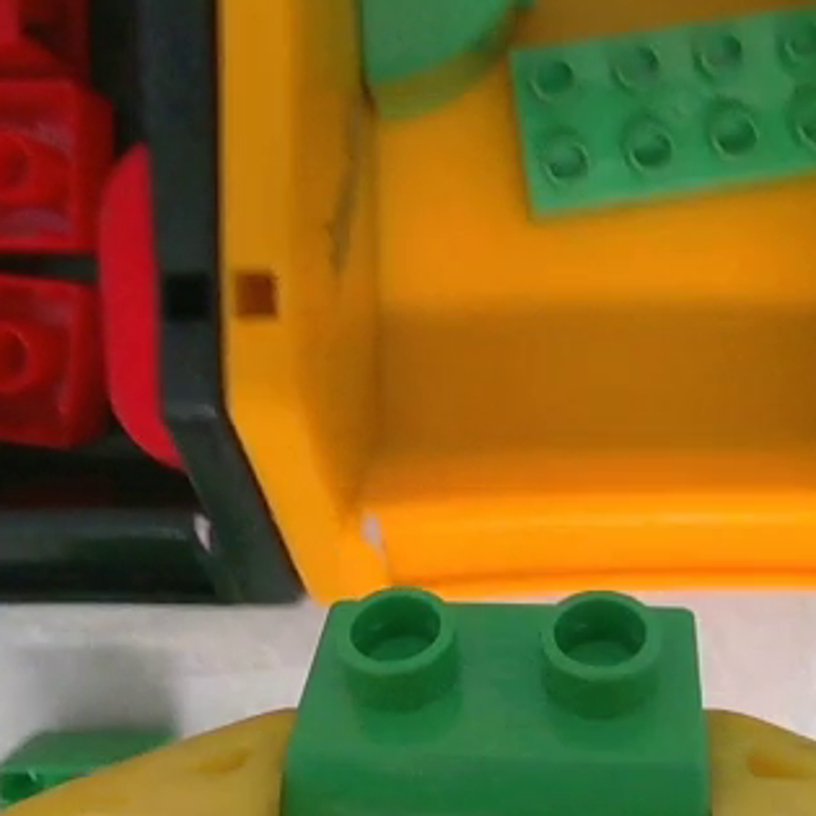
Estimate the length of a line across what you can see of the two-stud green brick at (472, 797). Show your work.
True size ≈ 3.0 cm
Endpoints: (283, 797), (708, 797)
Size in the image = 708 - 283 = 425 px
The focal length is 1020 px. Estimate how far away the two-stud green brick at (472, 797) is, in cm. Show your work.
Distance = focal length · true size / size in the image = 1020 · 3.0 / 425 = 7.2 cm
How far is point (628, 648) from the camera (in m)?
0.086
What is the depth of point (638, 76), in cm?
19.7
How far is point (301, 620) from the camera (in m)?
0.224
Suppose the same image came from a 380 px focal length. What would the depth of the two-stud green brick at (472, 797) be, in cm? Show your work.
Distance = focal length · true size / size in the image = 380 · 3.0 / 425 = 2.7 cm
